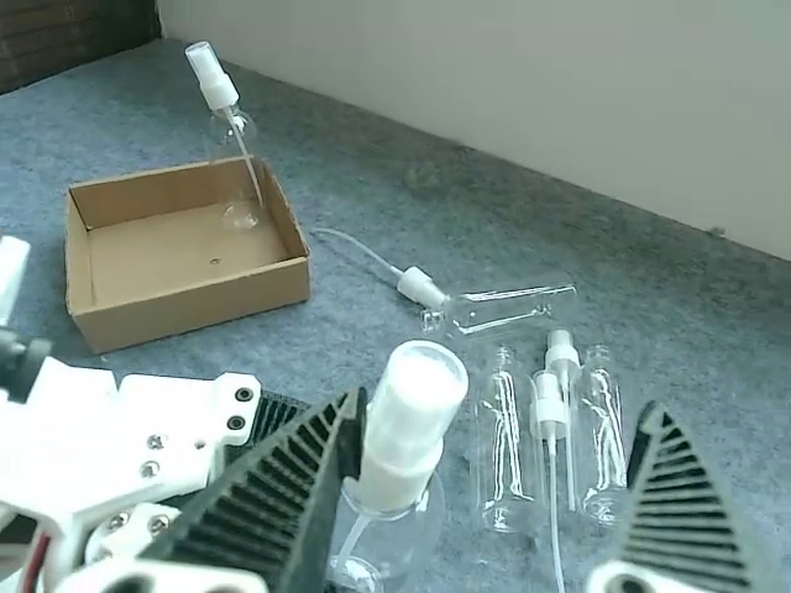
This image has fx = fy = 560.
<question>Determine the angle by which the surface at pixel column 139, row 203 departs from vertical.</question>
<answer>Approx. 1 deg</answer>
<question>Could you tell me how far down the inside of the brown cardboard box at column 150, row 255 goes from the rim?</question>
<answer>Approx. 4.1 centimetres</answer>
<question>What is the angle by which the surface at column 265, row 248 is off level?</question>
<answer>Approx. 0 deg</answer>
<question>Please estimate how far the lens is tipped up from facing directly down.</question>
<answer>Approx. 44 deg</answer>
